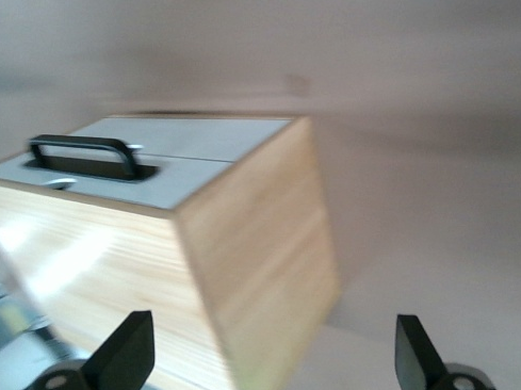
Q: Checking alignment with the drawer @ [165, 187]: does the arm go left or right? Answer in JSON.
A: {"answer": "left"}
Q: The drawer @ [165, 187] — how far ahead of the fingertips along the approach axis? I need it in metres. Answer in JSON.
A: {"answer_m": 0.175}
